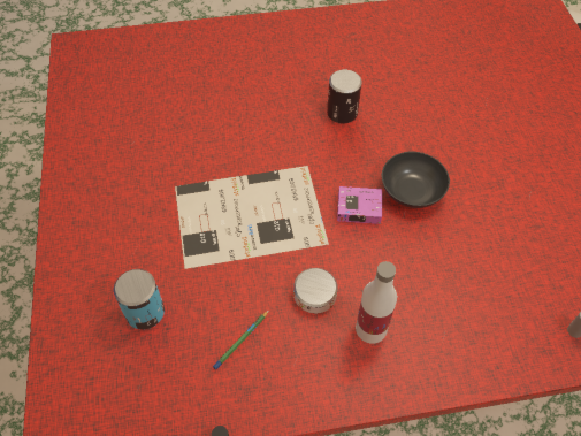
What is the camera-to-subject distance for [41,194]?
1392mm

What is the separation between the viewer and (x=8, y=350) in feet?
7.09

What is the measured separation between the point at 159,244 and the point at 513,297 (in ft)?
2.36

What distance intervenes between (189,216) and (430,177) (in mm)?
534

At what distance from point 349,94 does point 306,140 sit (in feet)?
0.48

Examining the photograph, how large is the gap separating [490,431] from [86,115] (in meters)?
1.52

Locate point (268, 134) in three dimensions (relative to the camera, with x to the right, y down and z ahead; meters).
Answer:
(-0.051, -0.196, 1.490)

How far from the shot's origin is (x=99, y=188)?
140.3 cm

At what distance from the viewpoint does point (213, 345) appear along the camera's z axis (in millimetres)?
1202

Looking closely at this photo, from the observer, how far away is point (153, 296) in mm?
1150

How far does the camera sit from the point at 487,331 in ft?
4.00

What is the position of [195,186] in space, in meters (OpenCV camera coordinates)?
(-0.209, -0.068, 1.405)

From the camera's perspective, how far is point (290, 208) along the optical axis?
4.506 ft

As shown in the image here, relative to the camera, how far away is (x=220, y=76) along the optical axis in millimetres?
1594

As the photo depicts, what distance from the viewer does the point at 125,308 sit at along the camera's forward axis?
3.762 feet

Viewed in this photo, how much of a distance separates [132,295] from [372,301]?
42.0 centimetres

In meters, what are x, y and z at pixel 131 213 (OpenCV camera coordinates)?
(-0.337, -0.010, 1.366)
